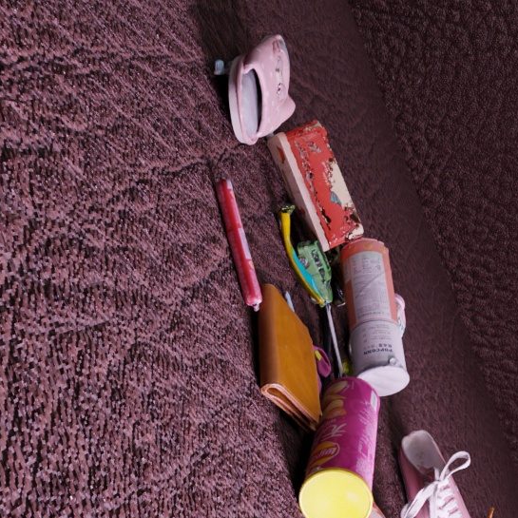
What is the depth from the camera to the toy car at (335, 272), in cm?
129.8
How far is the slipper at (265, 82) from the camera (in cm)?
112.6
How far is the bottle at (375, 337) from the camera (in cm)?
131.8
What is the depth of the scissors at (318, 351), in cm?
101.3
